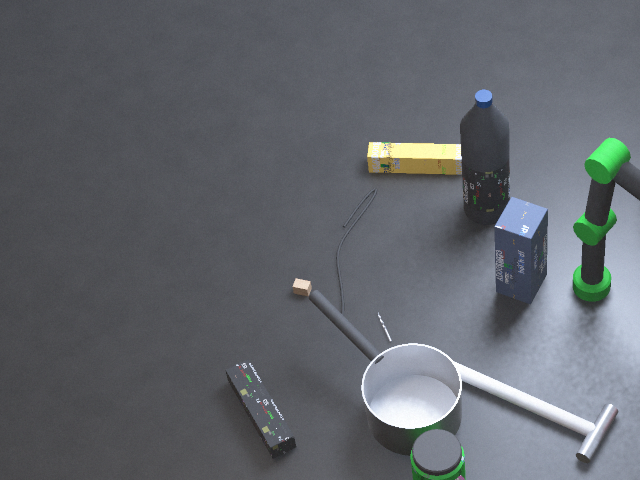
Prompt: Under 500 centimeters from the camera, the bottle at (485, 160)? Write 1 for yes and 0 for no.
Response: 1

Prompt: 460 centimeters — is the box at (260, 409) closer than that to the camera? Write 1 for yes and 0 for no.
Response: 1

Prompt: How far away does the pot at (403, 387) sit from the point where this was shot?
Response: 290 centimeters.

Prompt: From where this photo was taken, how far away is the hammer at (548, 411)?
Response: 282 centimeters.

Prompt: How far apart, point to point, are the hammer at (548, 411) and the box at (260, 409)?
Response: 50 centimeters.

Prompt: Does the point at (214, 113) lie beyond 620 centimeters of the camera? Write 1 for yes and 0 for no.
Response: 0

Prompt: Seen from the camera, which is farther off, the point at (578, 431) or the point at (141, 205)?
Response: The point at (141, 205).

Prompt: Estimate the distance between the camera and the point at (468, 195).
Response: 306 centimeters.

